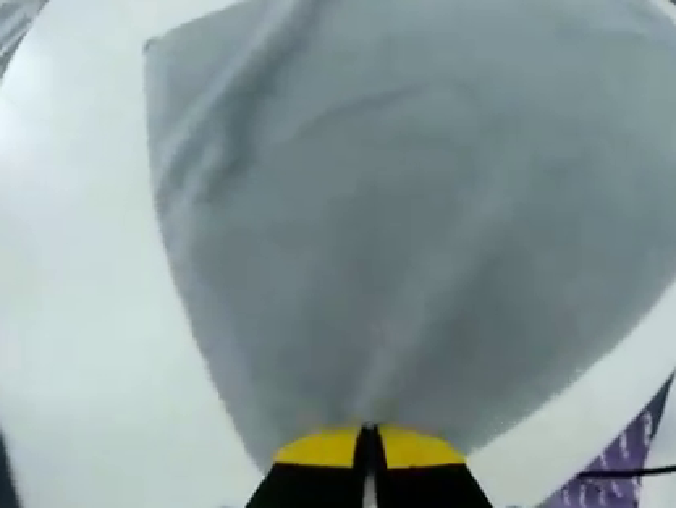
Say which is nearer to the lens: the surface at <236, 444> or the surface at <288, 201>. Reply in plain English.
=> Of the surface at <236, 444> and the surface at <288, 201>, the one in front from the camera's view is the surface at <236, 444>.
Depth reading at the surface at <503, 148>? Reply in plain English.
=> The distance from the camera to the surface at <503, 148> comes out to 16.5 cm.
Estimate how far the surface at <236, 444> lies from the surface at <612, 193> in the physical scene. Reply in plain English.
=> The surface at <236, 444> lies at a distance from the surface at <612, 193> of about 23.8 cm.
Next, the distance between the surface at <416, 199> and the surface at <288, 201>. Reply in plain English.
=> The direct distance between the surface at <416, 199> and the surface at <288, 201> works out to 6.0 cm.
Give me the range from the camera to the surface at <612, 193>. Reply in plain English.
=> The distance between the lens and the surface at <612, 193> is 15.3 cm.
